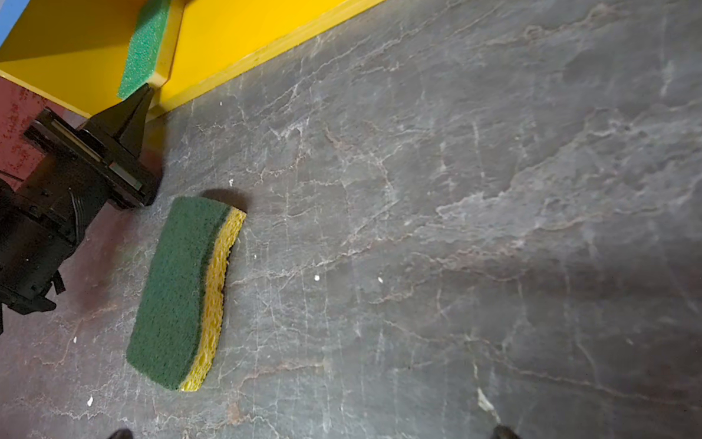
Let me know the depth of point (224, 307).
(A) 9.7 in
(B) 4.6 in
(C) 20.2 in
(A)
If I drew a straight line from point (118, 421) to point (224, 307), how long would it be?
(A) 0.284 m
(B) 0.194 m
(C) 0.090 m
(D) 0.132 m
(D)
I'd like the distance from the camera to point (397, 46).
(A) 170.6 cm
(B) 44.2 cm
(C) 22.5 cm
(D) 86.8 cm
(C)
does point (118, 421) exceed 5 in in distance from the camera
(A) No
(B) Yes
(B)
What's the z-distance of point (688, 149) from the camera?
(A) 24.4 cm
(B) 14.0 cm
(B)
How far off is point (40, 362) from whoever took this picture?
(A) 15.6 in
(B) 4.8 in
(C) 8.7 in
(A)
